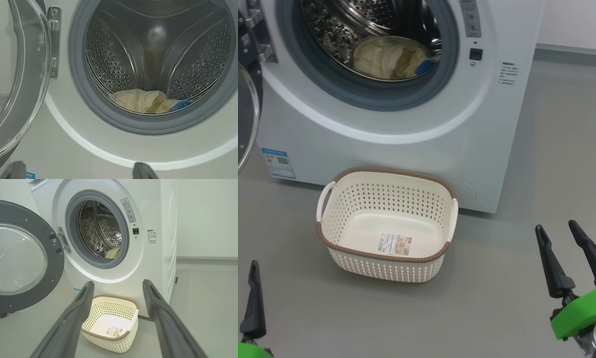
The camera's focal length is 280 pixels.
The distance from the white washing machine @ x=226, y=170 to the spot at pixel x=141, y=33 is 42.6 cm.
In this image, the depth of the white washing machine @ x=226, y=170 is roughly 57.1 cm.
The range from the camera to the spot at pixel x=4, y=95 is 43.3 cm.
The spot at pixel x=110, y=171 sits deeper in the scene than the spot at pixel x=13, y=61, by 19.0 cm.
The camera depth at the spot at pixel x=141, y=33 is 81.7 cm.
A string stretched from the spot at pixel x=4, y=95 to the spot at pixel x=13, y=61 would measure 5.6 cm.
The z-distance from the camera to the spot at pixel x=49, y=122 is 60.4 cm.
The camera depth at the spot at pixel x=76, y=153 is 61.7 cm.
